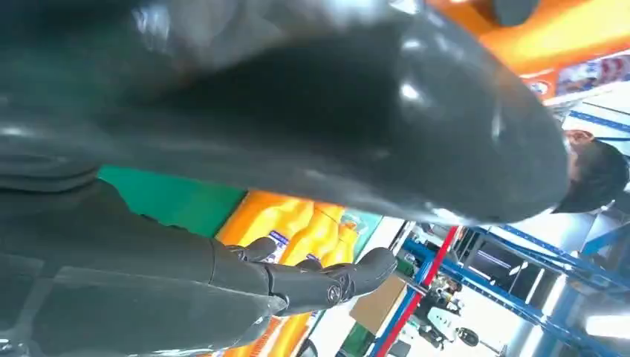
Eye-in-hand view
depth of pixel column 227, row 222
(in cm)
Around 37.0 centimetres
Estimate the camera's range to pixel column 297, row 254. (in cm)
Around 46.3 centimetres
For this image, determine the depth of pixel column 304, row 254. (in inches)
Around 18.4 inches
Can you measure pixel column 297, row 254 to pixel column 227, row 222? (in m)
Around 0.134 metres
